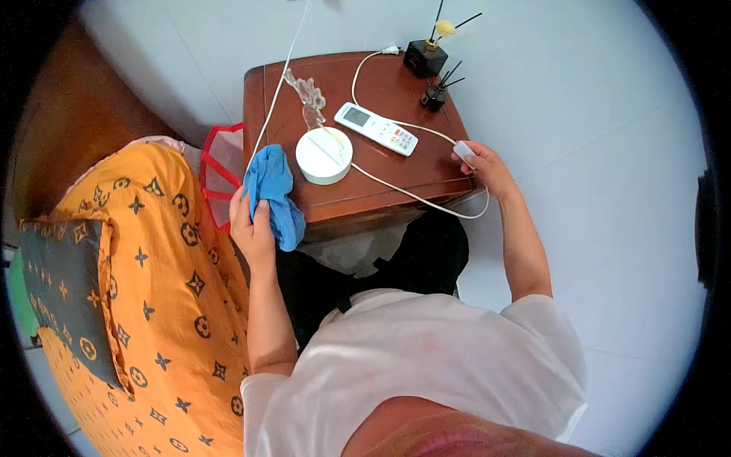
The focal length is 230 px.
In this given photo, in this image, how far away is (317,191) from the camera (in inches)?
16.48

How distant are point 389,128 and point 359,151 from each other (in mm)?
74

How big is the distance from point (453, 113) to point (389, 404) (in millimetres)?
560

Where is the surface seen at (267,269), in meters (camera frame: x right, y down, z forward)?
(-0.130, 0.058, 0.319)

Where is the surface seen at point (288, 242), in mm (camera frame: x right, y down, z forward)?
(-102, 20, 336)

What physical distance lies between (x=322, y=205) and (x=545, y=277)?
1.404 feet

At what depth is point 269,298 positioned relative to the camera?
331 mm

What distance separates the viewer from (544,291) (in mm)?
298

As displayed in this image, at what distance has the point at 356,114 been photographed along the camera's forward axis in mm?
418

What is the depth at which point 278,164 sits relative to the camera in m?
0.337

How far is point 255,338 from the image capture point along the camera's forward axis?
12.89 inches

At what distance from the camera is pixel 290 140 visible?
15.87 inches

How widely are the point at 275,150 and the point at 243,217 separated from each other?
0.118 meters

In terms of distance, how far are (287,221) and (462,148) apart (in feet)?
1.118

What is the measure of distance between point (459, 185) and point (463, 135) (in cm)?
11.8

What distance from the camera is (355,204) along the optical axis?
1.369 feet

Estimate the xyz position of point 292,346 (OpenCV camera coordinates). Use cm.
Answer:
(-12.0, 21.8, 38.2)

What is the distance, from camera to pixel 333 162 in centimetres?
37.5
